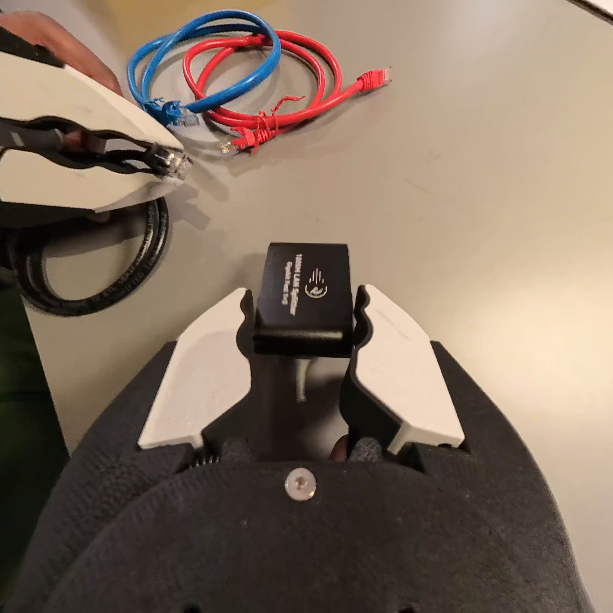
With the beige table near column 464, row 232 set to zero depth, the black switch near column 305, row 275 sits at -0.036 m.
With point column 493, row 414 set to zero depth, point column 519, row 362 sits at 0.089 m.
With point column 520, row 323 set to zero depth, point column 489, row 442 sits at -0.102 m.
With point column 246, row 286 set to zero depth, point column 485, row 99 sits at 0.048 m.
